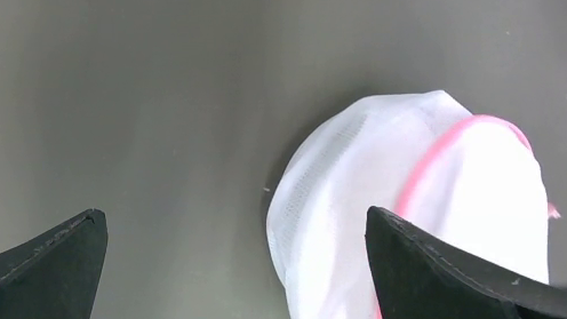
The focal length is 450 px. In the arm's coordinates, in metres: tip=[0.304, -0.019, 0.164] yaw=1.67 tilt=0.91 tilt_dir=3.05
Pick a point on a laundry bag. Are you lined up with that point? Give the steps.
Laundry bag: pixel (457, 172)
Going straight down, the gripper lands at: (182, 195)
Error right in the picture ~ 0.118 m
Error up in the picture ~ 0.015 m
Picture right, in the arm's axes = (cos(yaw), sin(yaw)) = (cos(1.67), sin(1.67)) = (-0.099, 0.995)
Picture up, in the arm's axes = (-sin(yaw), cos(yaw)) = (-0.995, -0.099)
Move = error right * picture right + error up * picture up = 0.118 * (-0.099, 0.995) + 0.015 * (-0.995, -0.099) = (-0.027, 0.116) m
Goal = tip + move = (0.304, -0.019) + (-0.027, 0.116) = (0.277, 0.097) m
Length of the move = sqrt((-0.027)**2 + 0.116**2) = 0.119 m
Lined up (within 0.02 m)? 0.119 >= 0.02, so no
